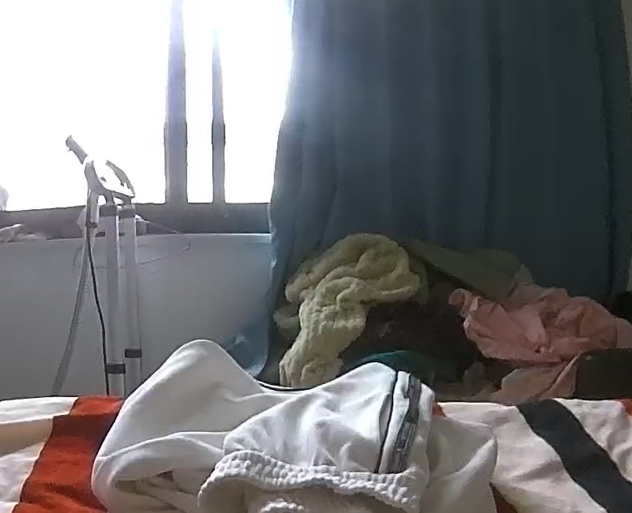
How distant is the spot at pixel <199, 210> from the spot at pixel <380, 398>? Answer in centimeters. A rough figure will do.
roughly 149 cm
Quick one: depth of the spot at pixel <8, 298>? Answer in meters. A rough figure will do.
It's 1.77 m away.
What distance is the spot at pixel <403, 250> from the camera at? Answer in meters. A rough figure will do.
I'd say 1.84 m.
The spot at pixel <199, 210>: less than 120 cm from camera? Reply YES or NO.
NO
